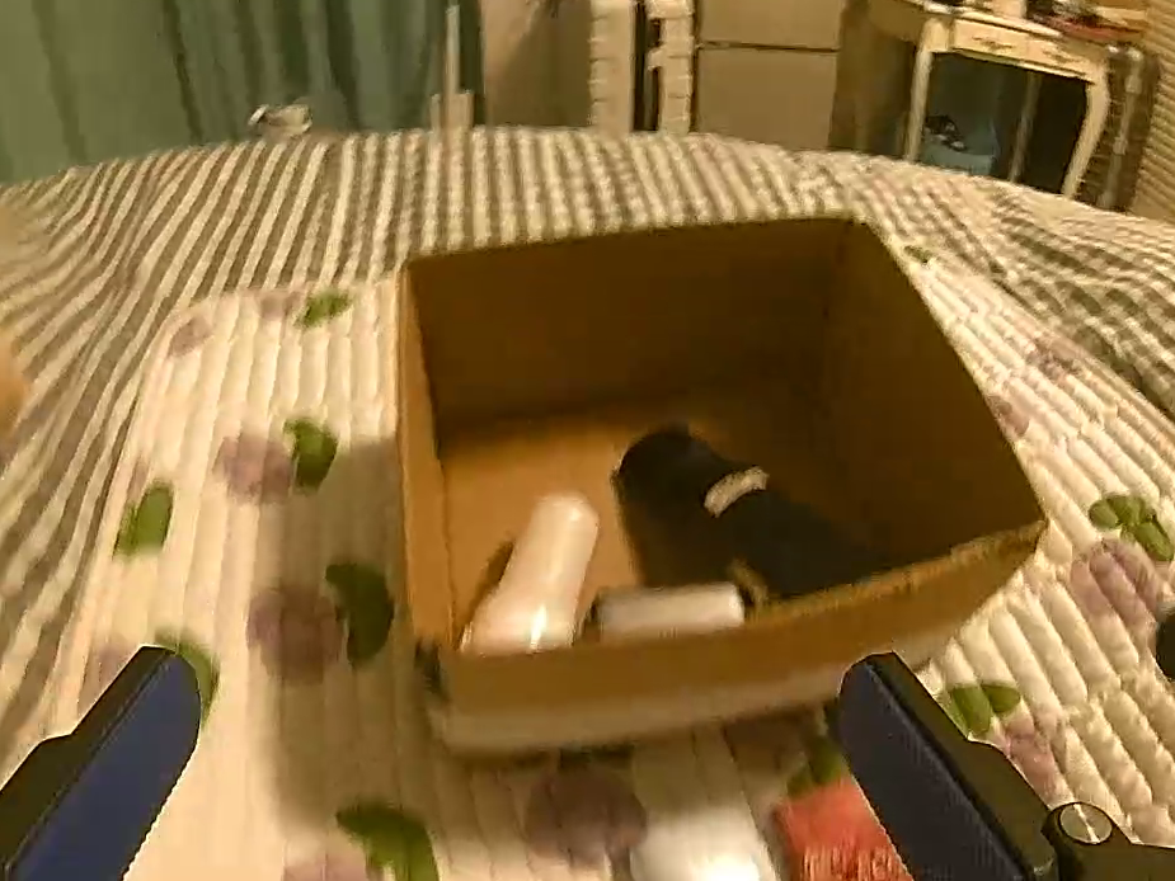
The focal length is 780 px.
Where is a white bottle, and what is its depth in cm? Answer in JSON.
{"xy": [535, 606], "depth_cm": 29.0}
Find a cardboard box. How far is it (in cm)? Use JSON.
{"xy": [789, 342], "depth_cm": 38.9}
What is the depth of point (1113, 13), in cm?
155.8
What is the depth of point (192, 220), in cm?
53.2
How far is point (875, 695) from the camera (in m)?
0.093
